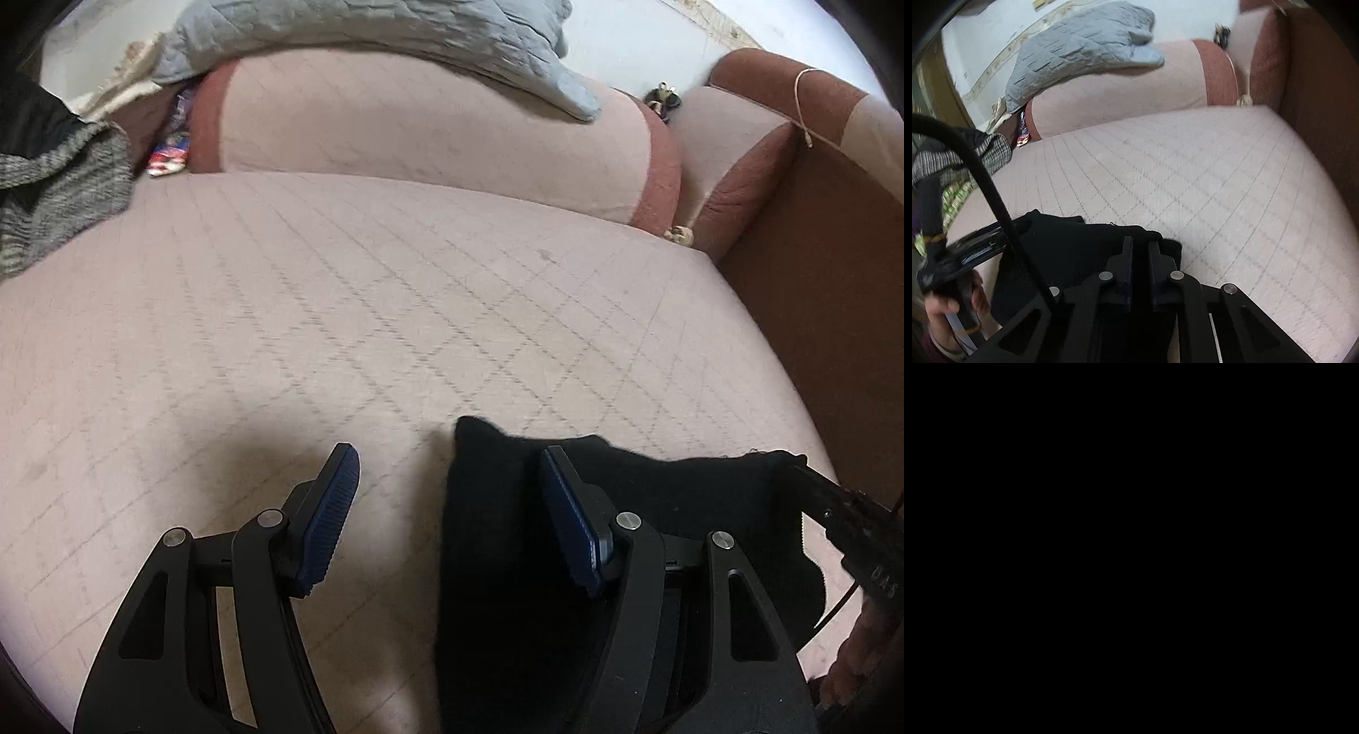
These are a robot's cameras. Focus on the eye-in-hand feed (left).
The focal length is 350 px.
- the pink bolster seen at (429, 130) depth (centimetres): 36.5
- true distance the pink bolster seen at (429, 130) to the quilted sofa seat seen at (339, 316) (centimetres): 31.5
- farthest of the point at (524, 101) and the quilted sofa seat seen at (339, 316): point at (524, 101)
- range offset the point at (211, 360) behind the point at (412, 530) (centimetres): 3.0
